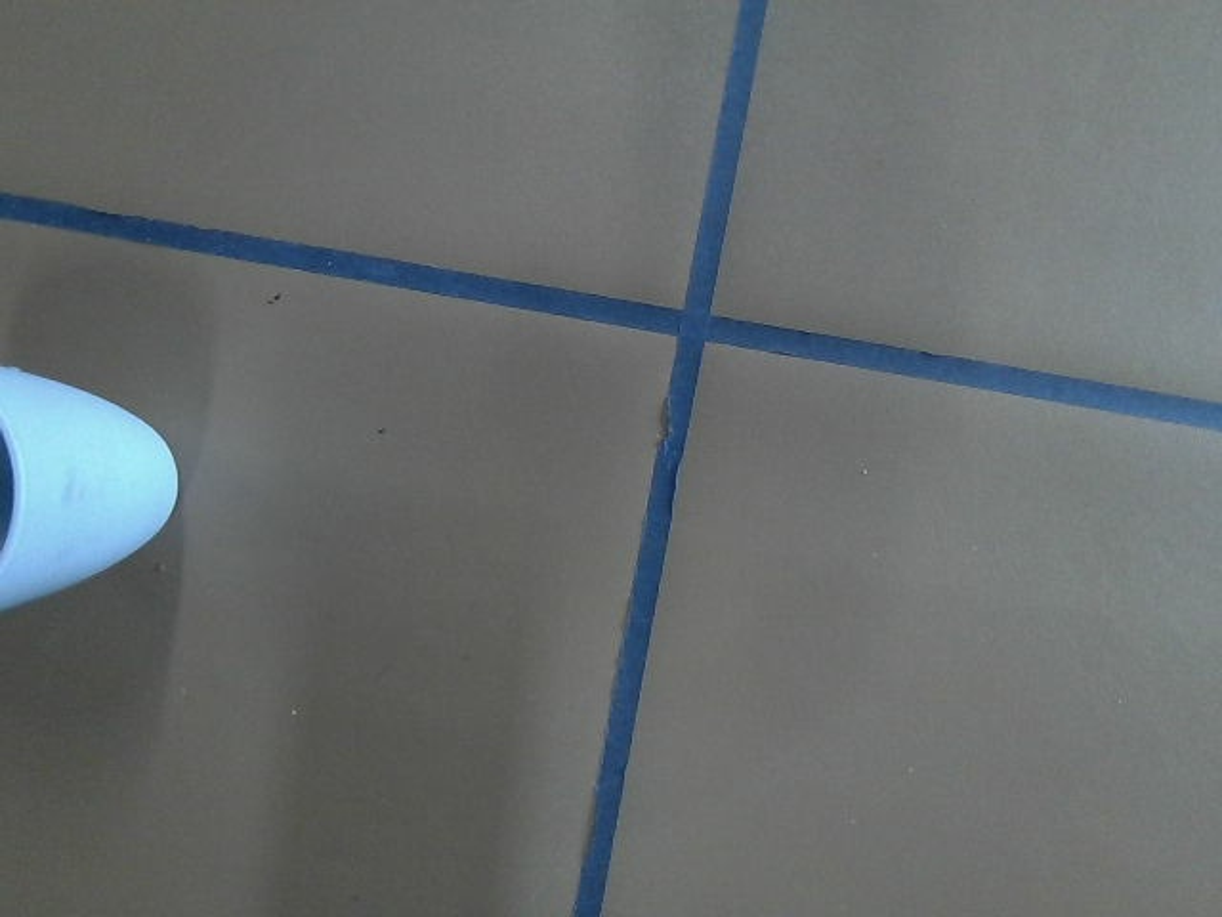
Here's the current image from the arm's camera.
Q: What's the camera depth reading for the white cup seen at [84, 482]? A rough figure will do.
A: 26 centimetres
